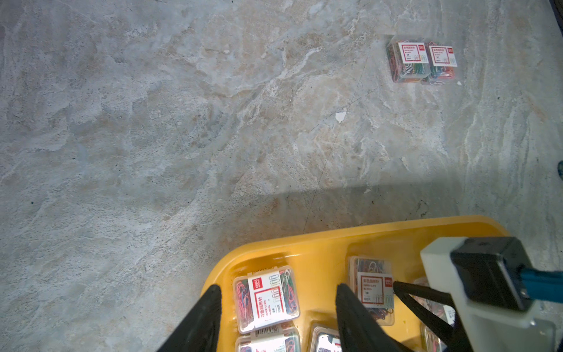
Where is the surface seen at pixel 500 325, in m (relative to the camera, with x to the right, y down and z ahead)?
(0.130, 0.079, 0.115)

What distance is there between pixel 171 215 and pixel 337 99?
27.9 centimetres

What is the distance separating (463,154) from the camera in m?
0.33

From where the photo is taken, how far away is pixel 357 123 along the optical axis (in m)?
0.30

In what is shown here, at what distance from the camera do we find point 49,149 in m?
0.23

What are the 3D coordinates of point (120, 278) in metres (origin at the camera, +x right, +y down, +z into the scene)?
(-0.173, 0.102, 0.217)

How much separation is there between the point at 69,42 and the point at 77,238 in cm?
23.2

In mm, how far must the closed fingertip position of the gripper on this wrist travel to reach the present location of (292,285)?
141

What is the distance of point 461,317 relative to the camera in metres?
0.13

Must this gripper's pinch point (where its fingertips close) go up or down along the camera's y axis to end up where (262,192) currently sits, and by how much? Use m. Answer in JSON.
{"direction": "up", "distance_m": 0.034}

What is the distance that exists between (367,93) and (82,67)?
0.40m

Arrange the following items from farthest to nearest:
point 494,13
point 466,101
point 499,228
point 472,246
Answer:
point 494,13, point 466,101, point 499,228, point 472,246

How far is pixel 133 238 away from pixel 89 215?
5.4cm

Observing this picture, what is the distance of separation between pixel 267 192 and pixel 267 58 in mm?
190

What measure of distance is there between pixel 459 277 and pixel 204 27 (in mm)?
382

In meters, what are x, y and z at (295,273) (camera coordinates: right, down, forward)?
(0.021, 0.109, 0.244)

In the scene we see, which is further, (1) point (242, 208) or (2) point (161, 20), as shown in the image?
(2) point (161, 20)

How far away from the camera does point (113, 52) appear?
0.26m

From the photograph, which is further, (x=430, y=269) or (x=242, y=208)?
(x=242, y=208)

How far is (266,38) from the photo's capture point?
30.3 centimetres

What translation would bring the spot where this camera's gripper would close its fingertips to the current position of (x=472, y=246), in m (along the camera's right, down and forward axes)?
(0.124, -0.011, 0.031)

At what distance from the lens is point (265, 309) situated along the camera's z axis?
209 mm

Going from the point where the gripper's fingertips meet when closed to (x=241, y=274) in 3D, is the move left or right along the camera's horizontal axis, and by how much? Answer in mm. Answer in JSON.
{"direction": "left", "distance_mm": 43}

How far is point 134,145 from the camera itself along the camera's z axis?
0.800 feet

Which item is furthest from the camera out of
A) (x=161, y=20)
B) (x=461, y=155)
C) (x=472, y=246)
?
(x=461, y=155)

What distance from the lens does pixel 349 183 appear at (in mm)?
285

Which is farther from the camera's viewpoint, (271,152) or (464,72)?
(464,72)
